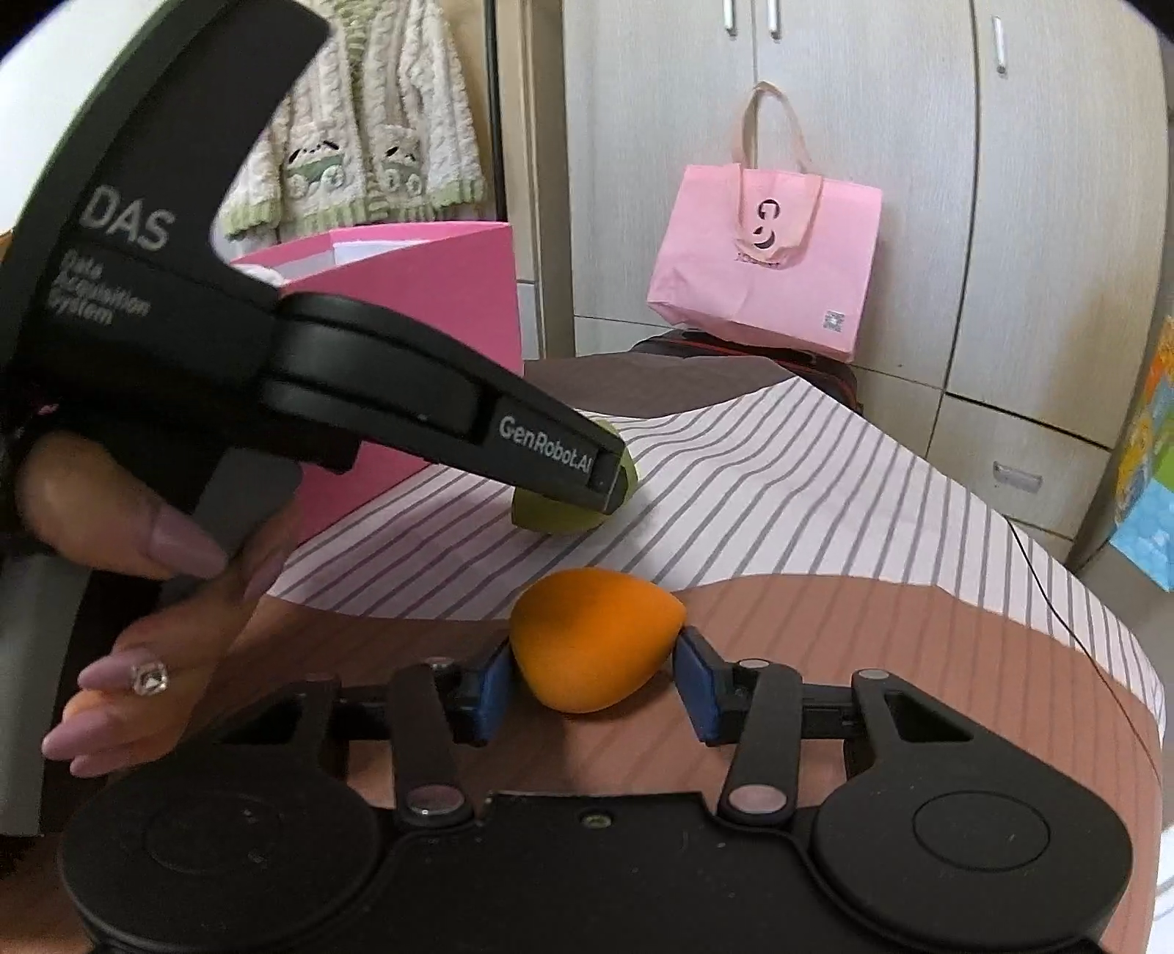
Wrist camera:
The gripper is over the knitted cardigan at pixel (373, 137) and must go to the orange ball at pixel (593, 634). Which way across the image should it move, left or right?
Right

Turning the picture a quarter turn counterclockwise, is the orange ball at pixel (593, 634) then below or above the knitted cardigan at pixel (373, 137)?
Above

